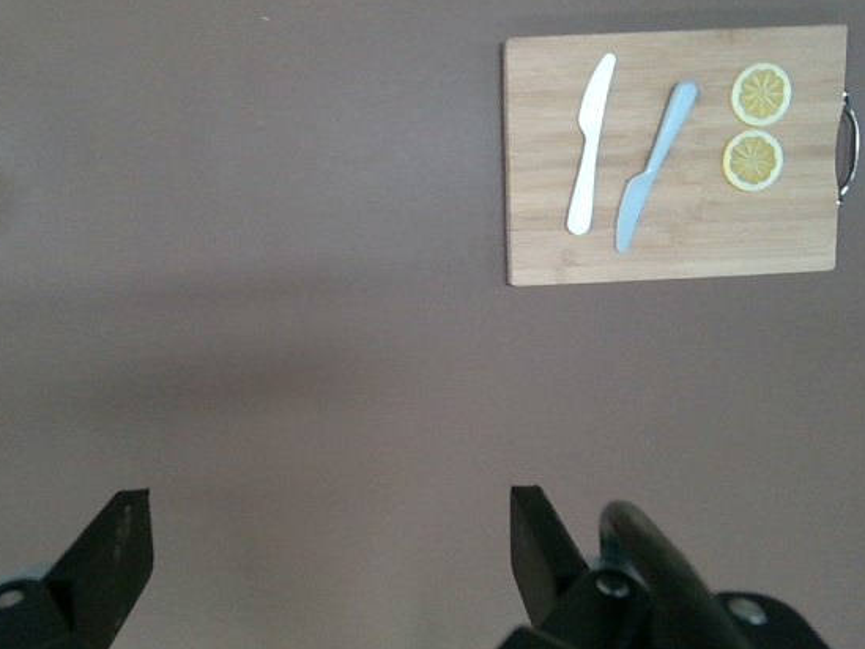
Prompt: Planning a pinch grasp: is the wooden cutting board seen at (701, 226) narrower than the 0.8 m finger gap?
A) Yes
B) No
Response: A

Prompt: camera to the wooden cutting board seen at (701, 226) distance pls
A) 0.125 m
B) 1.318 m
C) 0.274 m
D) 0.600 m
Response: D

